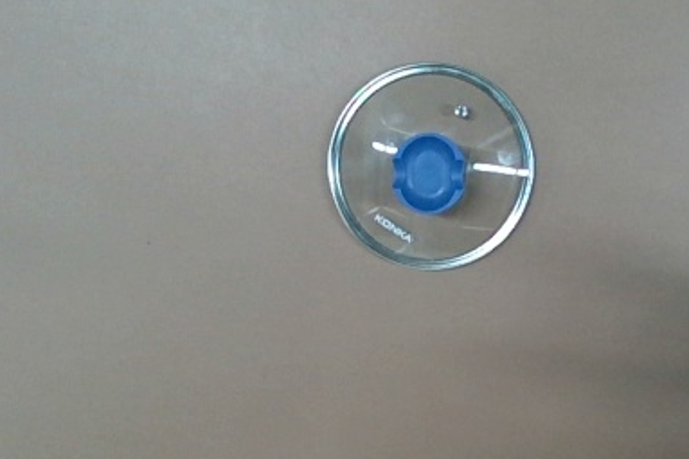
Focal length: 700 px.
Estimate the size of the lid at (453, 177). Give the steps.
True span ≈ 17.1 cm
Endpoints: (338, 120), (522, 211)
Span in the image = √((522 − 338)² + (211 − 120)²) = 205 px
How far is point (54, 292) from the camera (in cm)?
62.0
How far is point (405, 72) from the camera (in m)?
0.570
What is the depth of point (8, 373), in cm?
63.9
